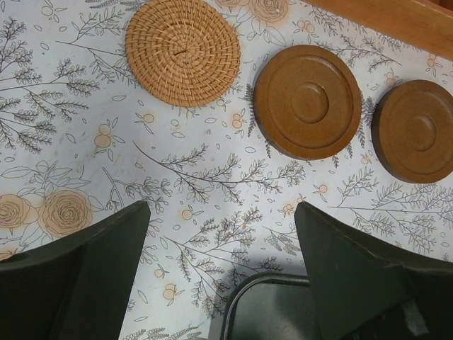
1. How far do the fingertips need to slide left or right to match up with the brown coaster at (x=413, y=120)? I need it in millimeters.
199 millimeters right
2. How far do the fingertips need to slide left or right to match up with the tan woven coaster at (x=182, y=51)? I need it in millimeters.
35 millimeters left
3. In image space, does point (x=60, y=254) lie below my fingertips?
yes
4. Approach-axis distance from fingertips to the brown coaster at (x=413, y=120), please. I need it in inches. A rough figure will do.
approx. 6 inches
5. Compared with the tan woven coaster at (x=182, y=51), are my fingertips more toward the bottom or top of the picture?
bottom
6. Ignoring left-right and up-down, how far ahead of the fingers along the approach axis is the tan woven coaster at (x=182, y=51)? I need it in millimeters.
approx. 153 millimeters
